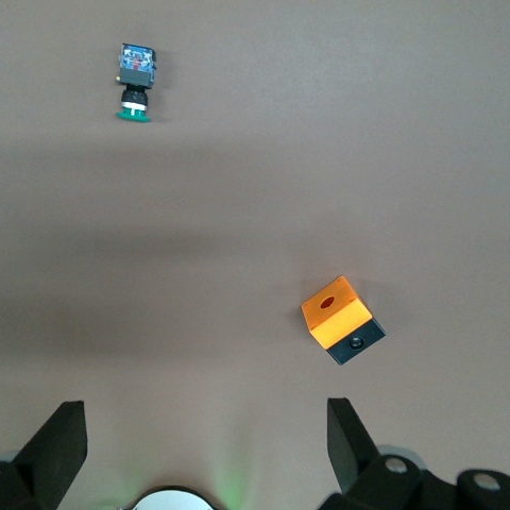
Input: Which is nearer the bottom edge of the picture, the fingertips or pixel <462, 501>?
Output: pixel <462, 501>
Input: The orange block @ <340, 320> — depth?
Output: approx. 0.499 meters
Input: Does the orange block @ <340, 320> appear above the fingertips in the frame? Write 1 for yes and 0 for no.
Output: 1
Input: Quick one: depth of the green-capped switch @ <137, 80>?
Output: approx. 0.451 meters
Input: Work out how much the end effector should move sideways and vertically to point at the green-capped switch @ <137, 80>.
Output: left: 0.093 meters and up: 0.219 meters
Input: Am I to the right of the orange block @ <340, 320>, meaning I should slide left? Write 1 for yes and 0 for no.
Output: 0
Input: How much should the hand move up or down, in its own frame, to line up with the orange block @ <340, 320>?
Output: down: 0.056 meters
